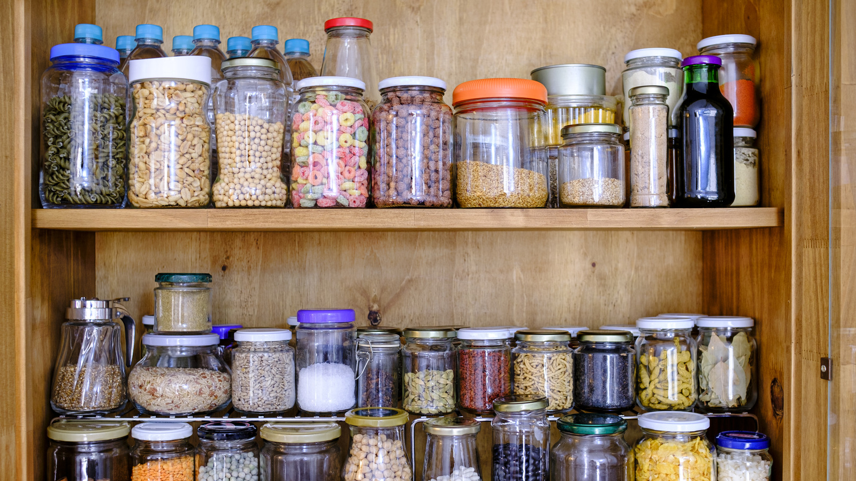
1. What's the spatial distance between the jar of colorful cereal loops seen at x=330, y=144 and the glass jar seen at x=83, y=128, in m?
0.284 m.
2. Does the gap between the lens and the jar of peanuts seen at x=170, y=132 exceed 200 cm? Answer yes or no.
No.
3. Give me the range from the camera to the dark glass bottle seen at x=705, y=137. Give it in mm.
1178 mm.
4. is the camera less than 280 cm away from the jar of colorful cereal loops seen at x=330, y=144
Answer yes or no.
Yes.
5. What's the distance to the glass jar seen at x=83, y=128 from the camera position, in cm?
115.2 cm.
